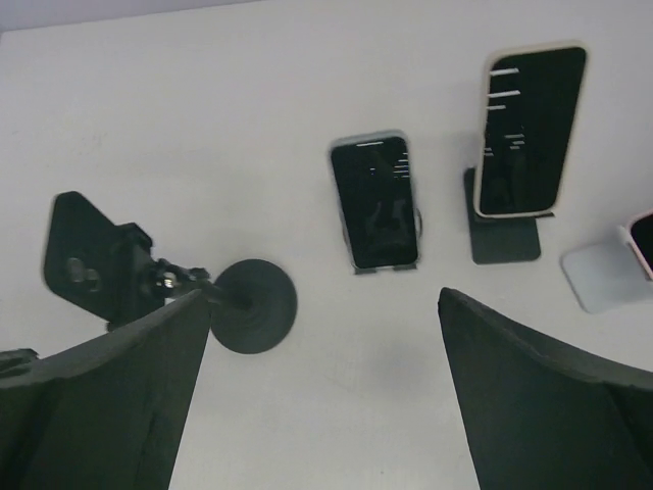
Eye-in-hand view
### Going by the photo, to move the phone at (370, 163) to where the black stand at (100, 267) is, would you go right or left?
Left

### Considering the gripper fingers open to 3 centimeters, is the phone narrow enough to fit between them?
No

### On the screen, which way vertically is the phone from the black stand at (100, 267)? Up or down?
Up

